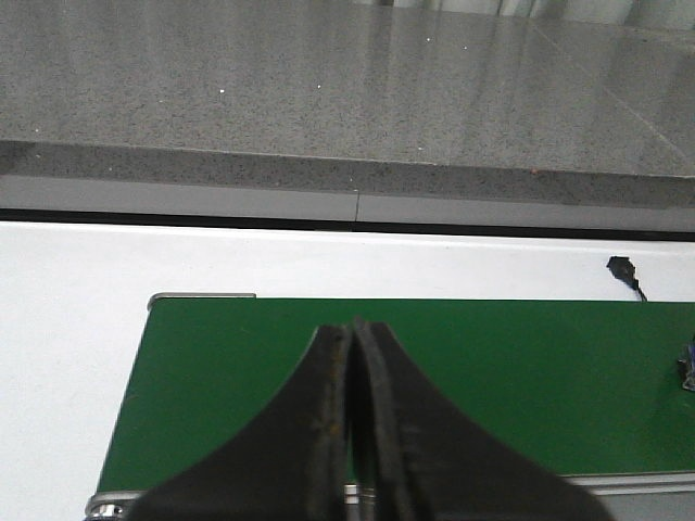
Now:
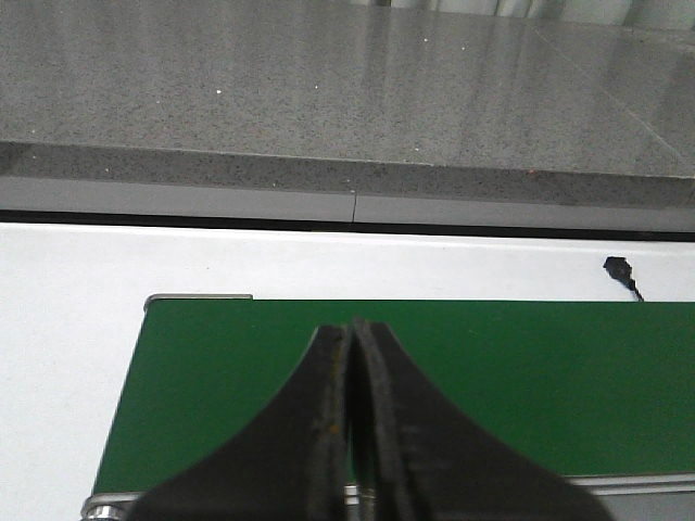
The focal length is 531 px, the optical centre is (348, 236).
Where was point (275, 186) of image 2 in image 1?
[278, 185]
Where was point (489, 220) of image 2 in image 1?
[492, 220]
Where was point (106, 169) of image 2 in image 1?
[110, 168]
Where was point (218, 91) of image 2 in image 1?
[221, 90]
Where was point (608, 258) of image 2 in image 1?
[612, 258]
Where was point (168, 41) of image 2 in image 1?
[171, 41]
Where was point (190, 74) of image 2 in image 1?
[193, 73]
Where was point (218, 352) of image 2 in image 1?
[222, 350]
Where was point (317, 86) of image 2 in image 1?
[320, 85]
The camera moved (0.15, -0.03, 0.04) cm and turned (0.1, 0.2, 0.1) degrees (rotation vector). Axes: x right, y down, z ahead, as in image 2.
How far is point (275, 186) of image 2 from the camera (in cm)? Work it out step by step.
In image 1: (278, 185)
Lens distortion: small
Without the rotation = (278, 185) rotated by (-0.1, -0.2, -0.1) degrees = (276, 186)
Shift in x = 276 - 275 = 1 px, too small to triangulate
Estimated depth ≈ 56.7 cm
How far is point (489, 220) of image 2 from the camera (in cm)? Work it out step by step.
In image 1: (492, 220)
Lens distortion: small
Without the rotation = (492, 220) rotated by (-0.1, -0.2, -0.1) degrees = (490, 221)
Shift in x = 490 - 489 = 1 px, too small to triangulate
Estimated depth ≈ 62.7 cm
